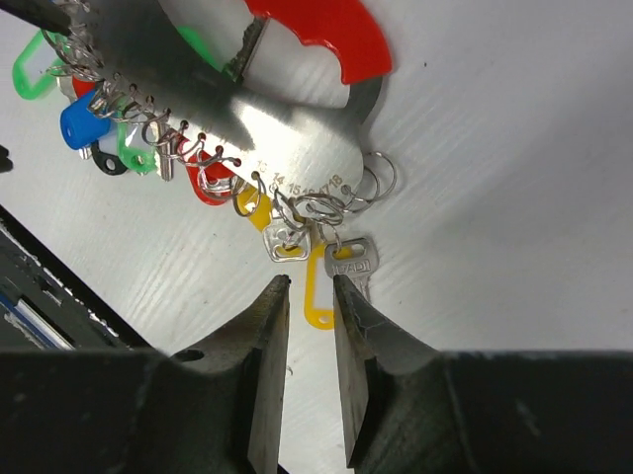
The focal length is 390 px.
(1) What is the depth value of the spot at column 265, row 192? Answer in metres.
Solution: 0.173 metres.
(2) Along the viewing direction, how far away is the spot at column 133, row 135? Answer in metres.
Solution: 0.193 metres.
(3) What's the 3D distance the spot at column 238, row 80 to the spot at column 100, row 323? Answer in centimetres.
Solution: 19.6 centimetres.
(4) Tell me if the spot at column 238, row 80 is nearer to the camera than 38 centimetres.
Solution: Yes.
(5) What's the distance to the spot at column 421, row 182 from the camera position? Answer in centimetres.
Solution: 16.1 centimetres.
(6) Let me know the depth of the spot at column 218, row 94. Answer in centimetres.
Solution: 16.6 centimetres.
